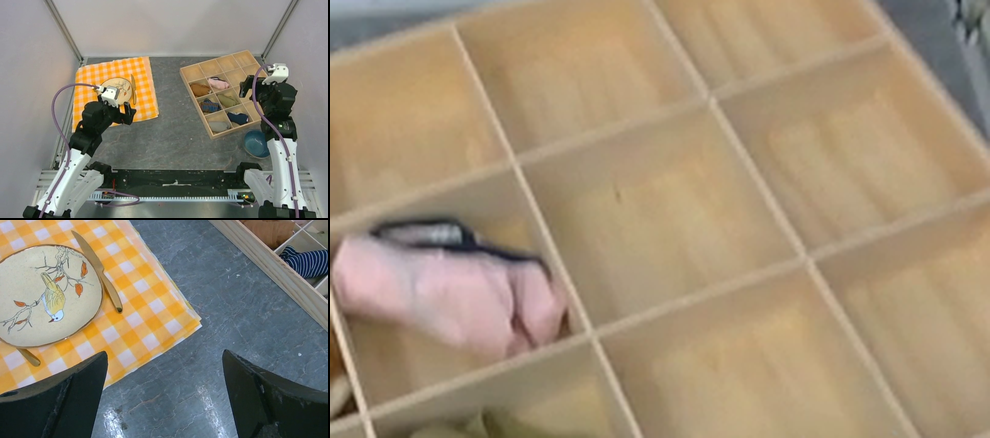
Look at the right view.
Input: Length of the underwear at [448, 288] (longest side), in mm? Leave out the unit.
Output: 118
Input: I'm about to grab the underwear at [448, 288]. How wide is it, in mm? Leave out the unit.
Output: 46
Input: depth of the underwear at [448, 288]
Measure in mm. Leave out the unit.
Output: 467
